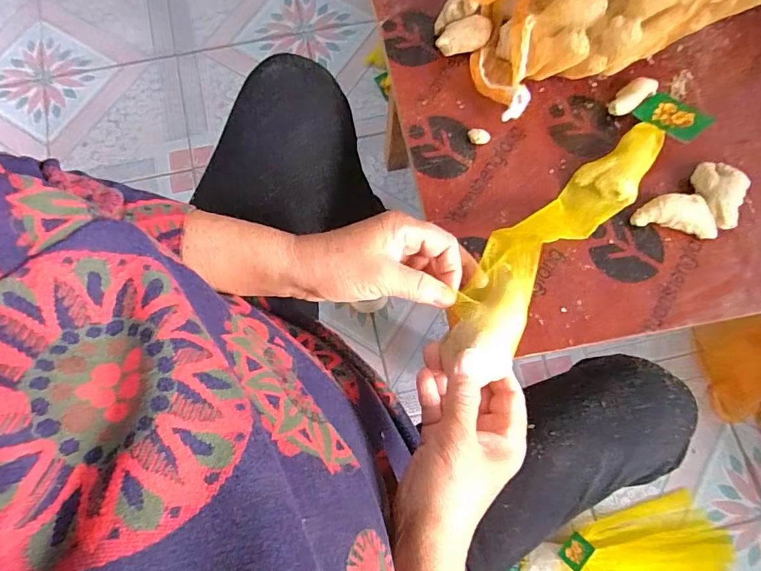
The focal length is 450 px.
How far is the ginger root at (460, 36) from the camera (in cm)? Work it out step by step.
Edges: (435, 46), (492, 26)
True size ≈ 6.2 cm
Size in the image = √((492 - 435)² + (46 - 26)²) = 60 px
Depth = focal length · true size / size in the image = 450 · 6.2 / 60 = 46.5 cm
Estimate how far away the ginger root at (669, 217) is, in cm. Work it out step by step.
Edges: (631, 215), (717, 233)
True size ≈ 8.3 cm
Size in the image = √((717 - 631)² + (233 - 215)²) = 88 px
Depth = focal length · true size / size in the image = 450 · 8.3 / 88 = 42.4 cm
